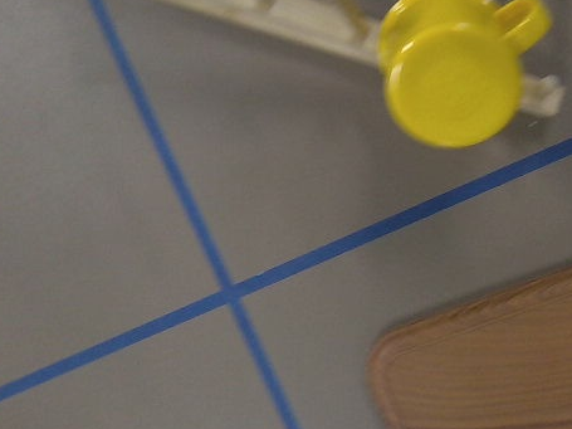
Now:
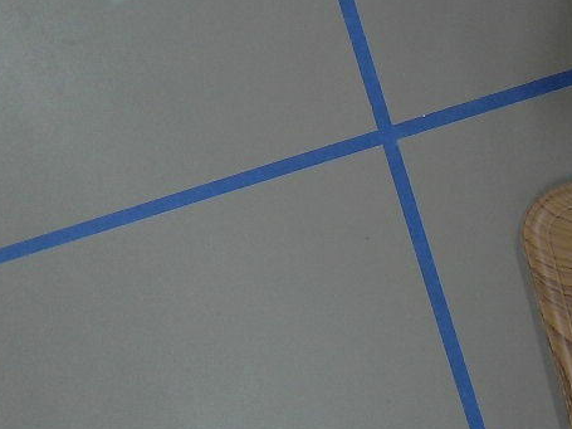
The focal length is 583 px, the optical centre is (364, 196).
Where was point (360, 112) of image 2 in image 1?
[201, 277]
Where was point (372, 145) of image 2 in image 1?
[216, 306]
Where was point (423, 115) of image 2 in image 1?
[260, 273]
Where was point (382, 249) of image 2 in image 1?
[241, 403]
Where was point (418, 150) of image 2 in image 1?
[261, 305]
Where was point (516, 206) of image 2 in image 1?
[358, 351]
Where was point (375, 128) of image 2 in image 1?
[217, 290]
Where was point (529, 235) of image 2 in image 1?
[369, 382]
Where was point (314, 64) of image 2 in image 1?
[157, 238]
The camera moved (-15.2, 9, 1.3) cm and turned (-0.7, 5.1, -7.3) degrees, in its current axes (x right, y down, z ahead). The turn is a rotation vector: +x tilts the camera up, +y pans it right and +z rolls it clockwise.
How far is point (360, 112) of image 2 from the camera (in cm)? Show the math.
In image 1: (201, 277)
Lens distortion: small
With the camera's turn undone = (201, 277) rotated by (0.7, -5.1, 7.3) degrees = (135, 247)
Disparity in x = 135 − 360 = -225 px
Pixels from centre = 135 − 364 = -229 px
Depth = (focal length × move right − pixels from centre × move ahead) ÷ disparity = (583 × (-15.2) − (-229) × 1.3) ÷ (-225) = (-8861.6 − (-297.7)) ÷ (-225) = -8563.9 ÷ (-225) = 38.1 cm
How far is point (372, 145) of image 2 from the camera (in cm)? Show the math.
In image 1: (216, 306)
Lens distortion: small
With the camera's turn undone = (216, 306) rotated by (0.7, -5.1, 7.3) degrees = (147, 278)
Disparity in x = 147 − 372 = -225 px
Pixels from centre = 147 − 364 = -217 px
Depth = (focal length × move right − pixels from centre × move ahead) ÷ disparity = (583 × (-15.2) − (-217) × 1.3) ÷ (-225) = (-8861.6 − (-282.1)) ÷ (-225) = -8579.5 ÷ (-225) = 38.1 cm
